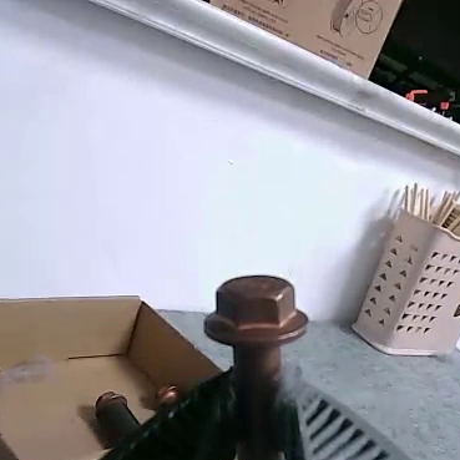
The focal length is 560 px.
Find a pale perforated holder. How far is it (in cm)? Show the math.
Position in the image: (431, 277)
Edge pixels: (403, 354), (451, 233)
Span in the image = sqrt((451 - 403)**2 + (354 - 233)**2) = 130 px
Actual span ~ 15.6 cm
Depth = focal length * actual span / span in the image = 560 * 15.6 / 130 = 67.2 cm
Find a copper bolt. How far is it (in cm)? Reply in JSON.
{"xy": [257, 318], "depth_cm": 11.1}
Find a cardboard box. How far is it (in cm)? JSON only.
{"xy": [10, 374], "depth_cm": 36.7}
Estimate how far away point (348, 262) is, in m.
0.667
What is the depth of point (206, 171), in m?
0.514
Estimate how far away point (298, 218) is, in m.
0.597
